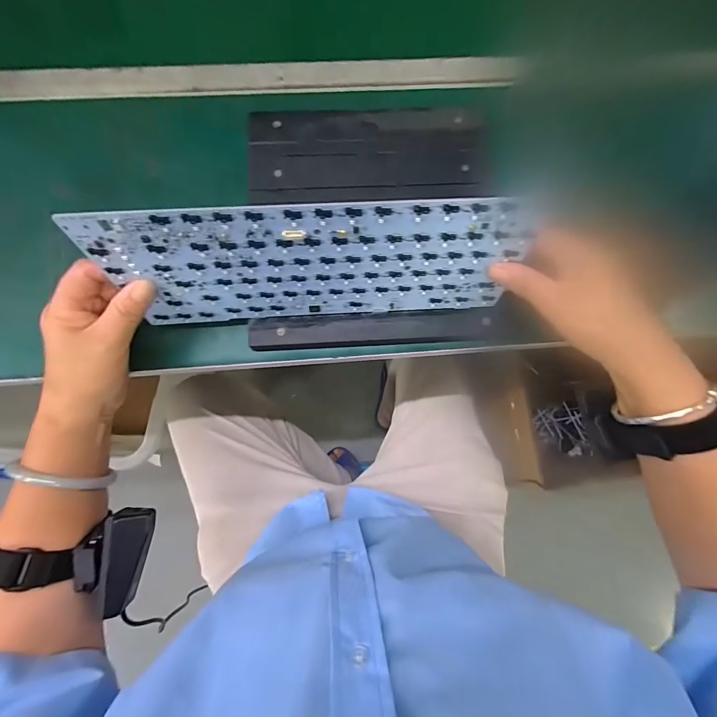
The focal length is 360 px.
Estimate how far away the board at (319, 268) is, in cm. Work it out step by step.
Edges: (78, 250), (530, 232)
Actual span ≈ 34.5 cm
Span in the image = √((530 - 78)² + (250 - 232)²) = 452 px
Depth = focal length · actual span / span in the image = 360 · 34.5 / 452 = 27.5 cm
